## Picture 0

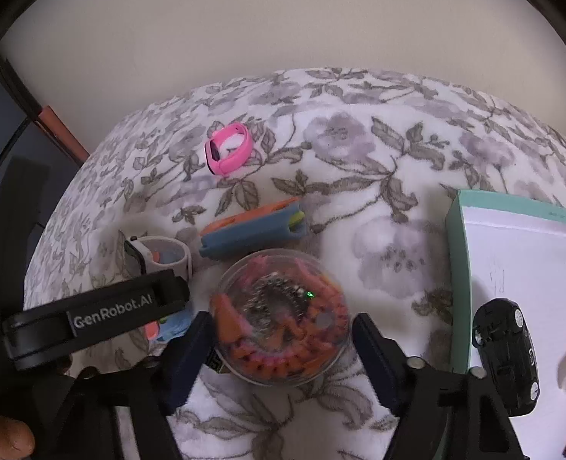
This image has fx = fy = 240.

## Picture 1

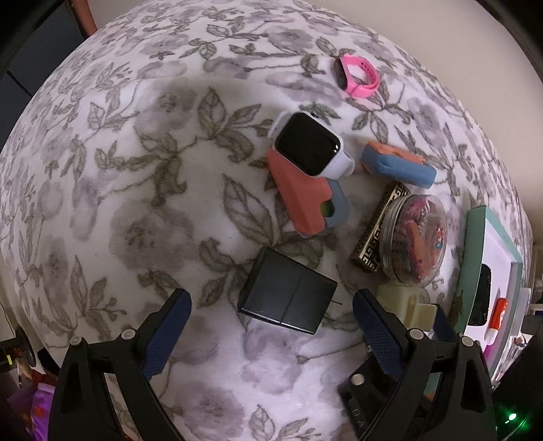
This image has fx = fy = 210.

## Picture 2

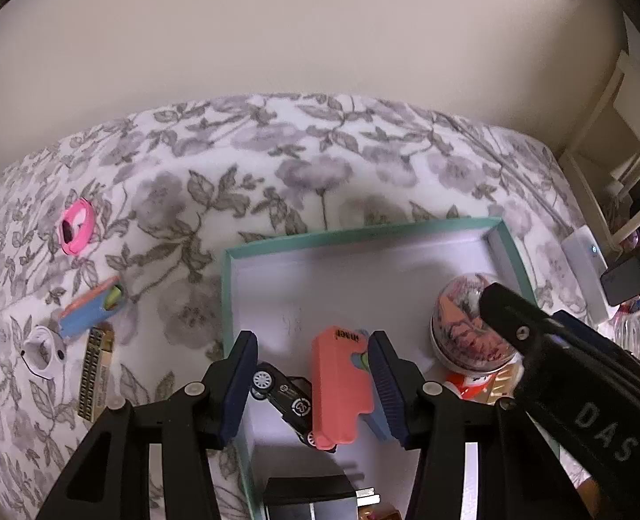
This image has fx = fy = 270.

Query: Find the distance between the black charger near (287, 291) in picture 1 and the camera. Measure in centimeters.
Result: 11.5cm
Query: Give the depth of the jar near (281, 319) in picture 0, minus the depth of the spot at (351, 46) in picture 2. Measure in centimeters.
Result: -16.3cm
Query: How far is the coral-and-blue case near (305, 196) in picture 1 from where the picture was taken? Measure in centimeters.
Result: 13.1cm
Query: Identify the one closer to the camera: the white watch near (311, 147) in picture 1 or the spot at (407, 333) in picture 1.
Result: the spot at (407, 333) in picture 1
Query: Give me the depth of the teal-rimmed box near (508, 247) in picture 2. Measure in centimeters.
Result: 19.3cm
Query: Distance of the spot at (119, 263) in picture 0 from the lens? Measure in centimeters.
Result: 20.9cm
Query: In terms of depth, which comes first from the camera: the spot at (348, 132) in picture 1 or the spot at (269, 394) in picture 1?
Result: the spot at (269, 394) in picture 1
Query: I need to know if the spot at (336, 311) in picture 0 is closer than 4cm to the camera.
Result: no
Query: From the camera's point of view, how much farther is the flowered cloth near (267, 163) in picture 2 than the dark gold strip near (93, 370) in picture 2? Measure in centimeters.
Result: 10.5cm
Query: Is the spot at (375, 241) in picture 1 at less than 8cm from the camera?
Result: no
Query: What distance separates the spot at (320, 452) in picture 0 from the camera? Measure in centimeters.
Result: 8.7cm
